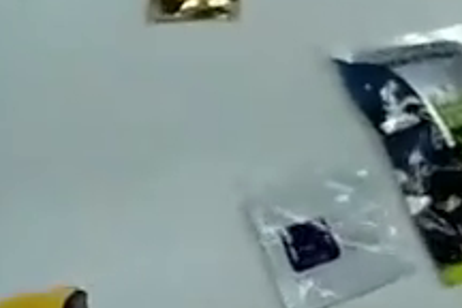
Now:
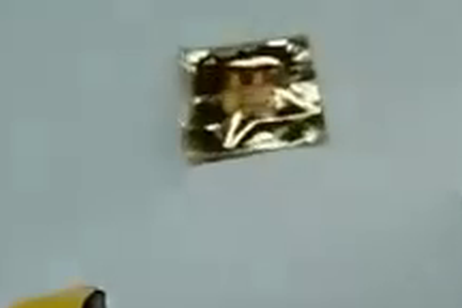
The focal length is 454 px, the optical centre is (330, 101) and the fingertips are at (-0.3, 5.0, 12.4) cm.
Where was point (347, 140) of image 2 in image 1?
[253, 18]
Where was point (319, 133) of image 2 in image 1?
[235, 13]
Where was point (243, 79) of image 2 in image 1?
out of view
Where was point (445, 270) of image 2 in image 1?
[303, 90]
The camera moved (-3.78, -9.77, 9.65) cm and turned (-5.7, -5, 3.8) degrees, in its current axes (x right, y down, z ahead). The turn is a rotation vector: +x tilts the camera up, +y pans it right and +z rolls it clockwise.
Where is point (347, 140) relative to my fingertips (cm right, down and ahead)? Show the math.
Same point in image 1: (253, 18)
Lens distortion: small
Corrected for the turn = (253, 18) rotated by (5.7, 5, -3.8) degrees = (285, -24)
Disparity in y = -24 - 140 = -164 px
Pixels from centre = -24 - 101 = -125 px
Depth = (focal length * move down - pixels from centre * move ahead) / disparity = (454 * (-9.77) - (-125) * 9.65) / (-164) = (-4435.58 - (-1206.25)) / (-164) = -3229.33 / (-164) = 19.7 cm
Right of the camera = (x - centre x) * depth / focal length = (347 - 330) * 19.7 / 454 = 0.7 cm
Down from the camera = (y - centre y) * depth / focal length = (140 - 101) * 19.7 / 454 = 1.7 cm
Offset = (right, down, depth) - fingertips = (0.7, 1.7, 19.7) - (-0.3, 5.0, 12.4) = (1.0, -3.3, 7.3) cm
Between the fingers? no
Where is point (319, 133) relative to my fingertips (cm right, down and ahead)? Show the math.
Same point in image 1: (235, 13)
Lens distortion: small
Corrected for the turn = (235, 13) rotated by (5.7, 5, -3.8) degrees = (267, -28)
Disparity in y = -28 - 133 = -161 px
Pixels from centre = -28 - 101 = -129 px
Depth = (focal length * move down - pixels from centre * move ahead) / disparity = (454 * (-9.77) - (-129) * 9.65) / (-161) = (-4435.58 - (-1244.85)) / (-161) = -3190.73 / (-161) = 19.8 cm
Right of the camera = (x - centre x) * depth / focal length = (319 - 330) * 19.8 / 454 = -0.5 cm
Down from the camera = (y - centre y) * depth / focal length = (133 - 101) * 19.8 / 454 = 1.4 cm
Offset = (right, down, depth) - fingertips = (-0.5, 1.4, 19.8) - (-0.3, 5.0, 12.4) = (-0.2, -3.6, 7.4) cm
Between the fingers? no
